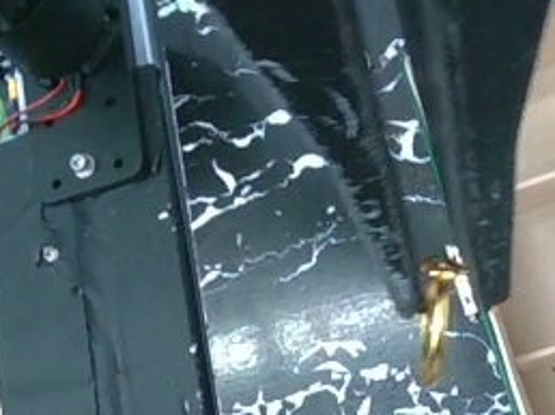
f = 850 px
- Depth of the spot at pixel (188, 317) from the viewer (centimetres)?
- About 47.4 centimetres.
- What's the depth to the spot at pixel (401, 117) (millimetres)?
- 466 millimetres from the camera.
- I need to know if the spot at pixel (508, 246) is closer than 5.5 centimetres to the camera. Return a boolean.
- False
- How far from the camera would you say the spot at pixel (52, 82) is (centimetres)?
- 54.5 centimetres from the camera.
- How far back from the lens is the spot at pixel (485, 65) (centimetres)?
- About 10.8 centimetres from the camera.
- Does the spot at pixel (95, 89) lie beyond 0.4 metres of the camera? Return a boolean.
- True
